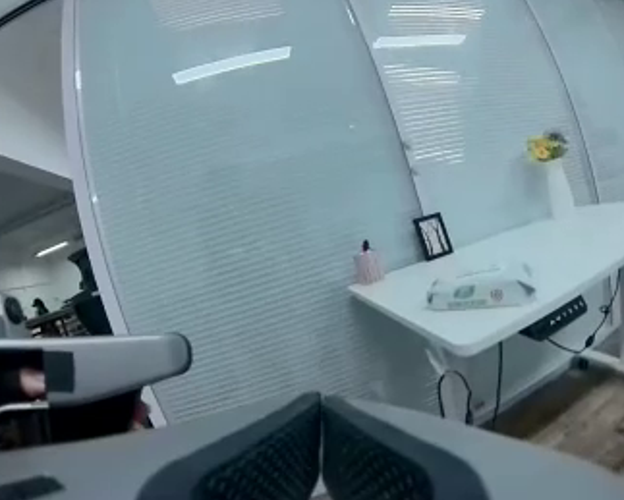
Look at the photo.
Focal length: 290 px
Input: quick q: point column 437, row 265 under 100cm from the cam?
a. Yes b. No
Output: a
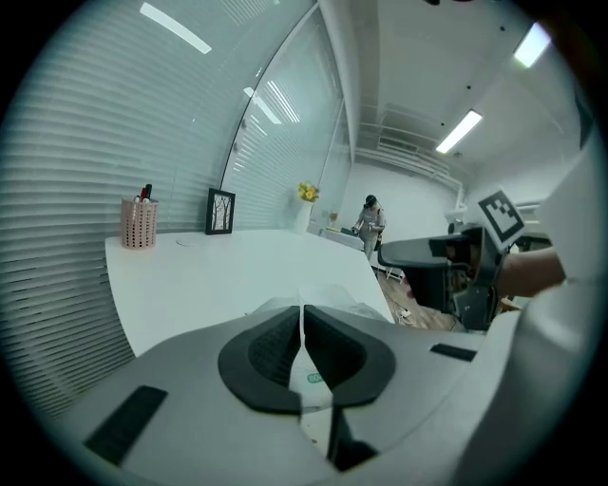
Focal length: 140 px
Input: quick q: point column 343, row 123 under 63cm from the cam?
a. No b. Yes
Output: a
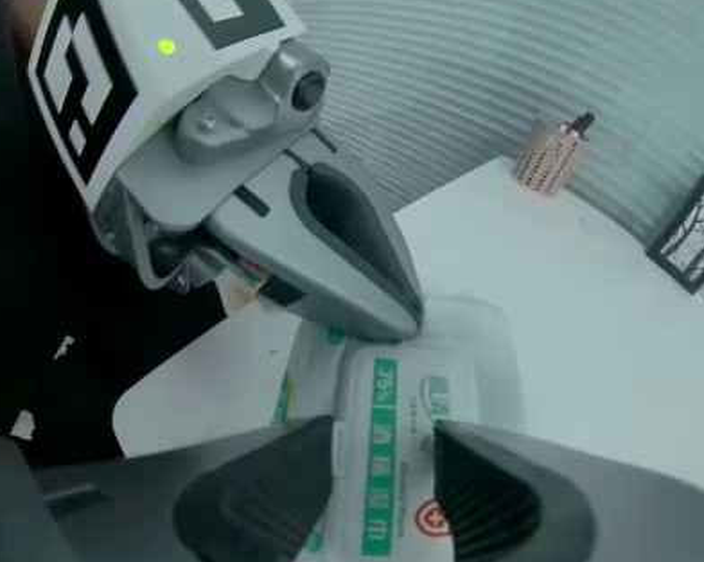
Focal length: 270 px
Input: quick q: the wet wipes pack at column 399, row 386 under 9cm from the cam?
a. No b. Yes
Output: a
